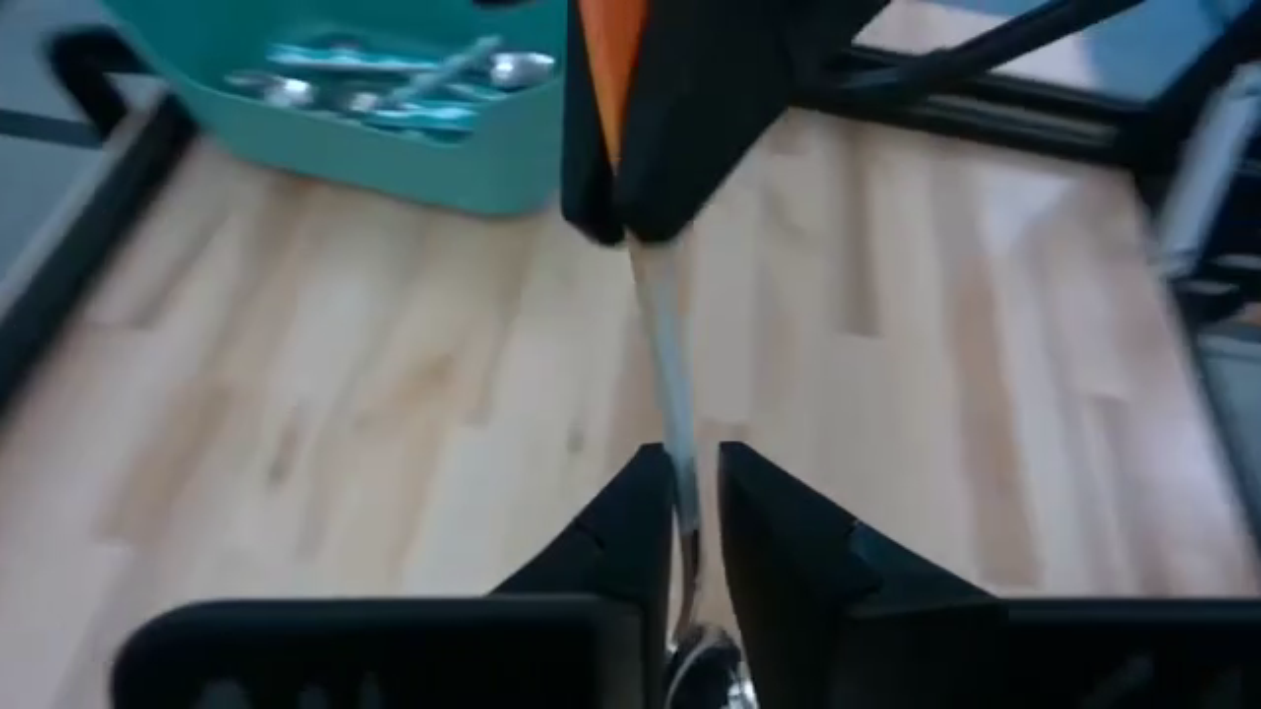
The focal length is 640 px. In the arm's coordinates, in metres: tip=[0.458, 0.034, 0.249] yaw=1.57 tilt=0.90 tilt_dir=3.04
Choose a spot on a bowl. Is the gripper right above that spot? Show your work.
Bowl: at (694, 668)
Going straight down, the gripper lands at: (599, 654)
Offset right in the image ≈ 0.047 m
Offset up in the image ≈ -0.007 m
Image right, in the arm's axes = (cos(yaw), sin(yaw)) = (cos(1.57), sin(1.57)) = (0.001, 1.000)
Image up, in the arm's axes = (-sin(yaw), cos(yaw)) = (-1.000, 0.001)
Move = offset right · image right + offset up · image up = 0.047 · (0.001, 1.000) + (-0.007) · (-1.000, 0.001) = (0.007, 0.047) m
Target = tip + move = (0.458, 0.034) + (0.007, 0.047) = (0.465, 0.081) m
Distance to move = √(0.007² + 0.047²) = 0.048 m
Lined up (within 0.02 m)? 0.048 ≥ 0.02, so no
